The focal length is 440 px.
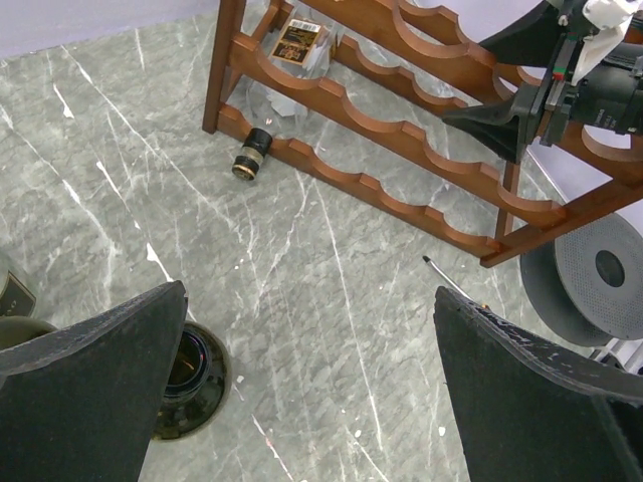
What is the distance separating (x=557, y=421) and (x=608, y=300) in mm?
615

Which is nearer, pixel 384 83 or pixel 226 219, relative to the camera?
pixel 226 219

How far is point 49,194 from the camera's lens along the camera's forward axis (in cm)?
45.8

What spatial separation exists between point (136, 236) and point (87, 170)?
9.4cm

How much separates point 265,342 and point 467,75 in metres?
0.33

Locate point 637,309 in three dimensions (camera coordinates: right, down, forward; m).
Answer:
(0.436, 0.095, 0.586)

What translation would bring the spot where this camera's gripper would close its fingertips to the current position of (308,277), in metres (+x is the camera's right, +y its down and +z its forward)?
(-0.010, 0.025, 0.370)

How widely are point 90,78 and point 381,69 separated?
1.289 feet

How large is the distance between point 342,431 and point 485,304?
10.38 inches

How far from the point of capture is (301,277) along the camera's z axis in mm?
517

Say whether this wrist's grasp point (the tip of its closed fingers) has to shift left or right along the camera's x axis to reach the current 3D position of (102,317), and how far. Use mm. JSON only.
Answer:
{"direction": "left", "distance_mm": 50}

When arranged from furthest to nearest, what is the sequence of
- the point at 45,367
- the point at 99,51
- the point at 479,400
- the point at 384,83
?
the point at 384,83 → the point at 99,51 → the point at 479,400 → the point at 45,367

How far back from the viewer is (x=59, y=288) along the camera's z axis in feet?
1.41

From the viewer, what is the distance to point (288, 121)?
0.56 m

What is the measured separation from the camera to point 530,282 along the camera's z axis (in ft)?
2.03

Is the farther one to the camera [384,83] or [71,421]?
[384,83]

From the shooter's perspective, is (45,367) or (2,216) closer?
(45,367)

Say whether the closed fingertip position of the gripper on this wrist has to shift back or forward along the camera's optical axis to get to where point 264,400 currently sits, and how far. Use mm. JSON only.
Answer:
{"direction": "forward", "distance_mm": 305}

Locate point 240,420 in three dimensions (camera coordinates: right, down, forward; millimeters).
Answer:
(-82, 183, 440)

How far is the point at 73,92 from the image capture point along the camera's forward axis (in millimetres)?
506

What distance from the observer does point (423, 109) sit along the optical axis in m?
0.68

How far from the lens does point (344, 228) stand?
21.99 inches

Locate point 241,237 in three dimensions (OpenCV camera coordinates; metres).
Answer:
(-0.093, -0.004, 0.511)

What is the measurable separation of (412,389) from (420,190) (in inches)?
10.78

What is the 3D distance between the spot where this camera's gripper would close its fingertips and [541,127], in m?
0.26

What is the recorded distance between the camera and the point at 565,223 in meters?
0.48

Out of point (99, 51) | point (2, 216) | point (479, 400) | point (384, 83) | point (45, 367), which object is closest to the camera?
point (45, 367)
